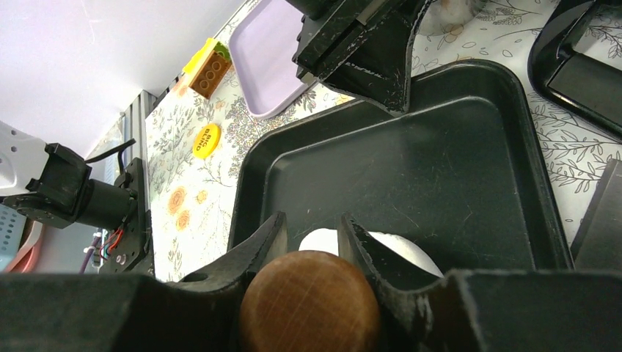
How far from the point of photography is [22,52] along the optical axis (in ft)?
1.783

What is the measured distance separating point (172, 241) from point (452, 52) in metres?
0.360

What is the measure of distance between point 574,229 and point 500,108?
0.085 meters

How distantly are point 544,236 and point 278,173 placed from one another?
0.734 feet

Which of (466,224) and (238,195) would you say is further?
(238,195)

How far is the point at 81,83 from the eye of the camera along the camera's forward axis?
0.612 m

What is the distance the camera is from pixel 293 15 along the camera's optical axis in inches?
16.23

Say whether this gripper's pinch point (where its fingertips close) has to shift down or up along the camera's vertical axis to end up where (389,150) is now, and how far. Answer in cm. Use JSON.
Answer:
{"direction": "up", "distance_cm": 4.1}

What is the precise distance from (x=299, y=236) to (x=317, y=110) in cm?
12.8

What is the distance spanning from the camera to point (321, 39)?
173mm

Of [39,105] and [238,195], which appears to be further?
[39,105]

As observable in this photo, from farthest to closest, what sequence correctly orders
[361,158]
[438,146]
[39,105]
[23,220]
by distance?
[23,220]
[39,105]
[361,158]
[438,146]

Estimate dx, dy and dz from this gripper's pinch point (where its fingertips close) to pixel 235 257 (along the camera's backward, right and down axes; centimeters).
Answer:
(5.9, -2.2, 0.4)

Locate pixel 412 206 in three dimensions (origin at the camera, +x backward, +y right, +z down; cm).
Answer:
(-22.3, 6.9, 1.9)

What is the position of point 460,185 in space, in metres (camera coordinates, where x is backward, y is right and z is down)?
(-0.209, 0.097, 0.004)

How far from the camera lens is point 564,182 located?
0.176 metres

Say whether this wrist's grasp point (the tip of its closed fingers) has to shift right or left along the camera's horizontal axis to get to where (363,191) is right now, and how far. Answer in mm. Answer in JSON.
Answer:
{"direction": "right", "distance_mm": 40}

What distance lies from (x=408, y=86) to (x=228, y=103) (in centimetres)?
27.9

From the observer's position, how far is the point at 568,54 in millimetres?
175

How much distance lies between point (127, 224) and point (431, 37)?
44.7 cm

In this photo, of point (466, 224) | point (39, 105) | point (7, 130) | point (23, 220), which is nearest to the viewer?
point (466, 224)

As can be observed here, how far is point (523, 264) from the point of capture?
17.3cm

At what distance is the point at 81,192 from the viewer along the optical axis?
15.89 inches

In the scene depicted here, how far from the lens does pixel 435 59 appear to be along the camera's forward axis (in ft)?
0.850

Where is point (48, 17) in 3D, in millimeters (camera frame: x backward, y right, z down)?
(-524, -444, -271)

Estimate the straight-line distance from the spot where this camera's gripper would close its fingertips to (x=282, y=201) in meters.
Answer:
0.154

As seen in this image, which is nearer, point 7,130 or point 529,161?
point 529,161
